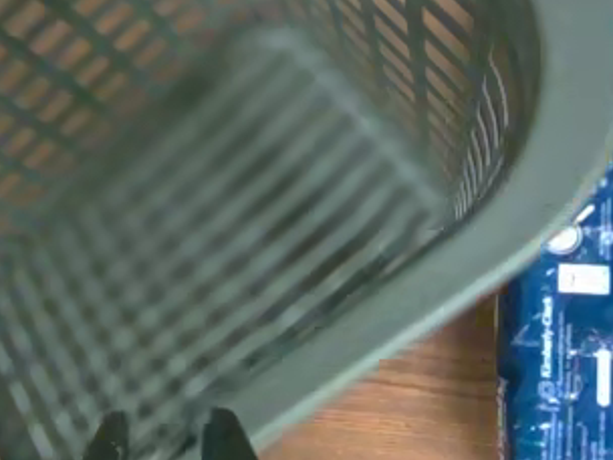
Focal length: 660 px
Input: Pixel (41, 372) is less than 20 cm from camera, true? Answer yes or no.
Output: No.
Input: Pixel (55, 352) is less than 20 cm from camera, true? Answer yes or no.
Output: No.
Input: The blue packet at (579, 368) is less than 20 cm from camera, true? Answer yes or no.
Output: No.
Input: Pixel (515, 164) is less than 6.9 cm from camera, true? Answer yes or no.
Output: No.
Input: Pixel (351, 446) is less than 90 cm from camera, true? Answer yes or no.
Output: Yes.
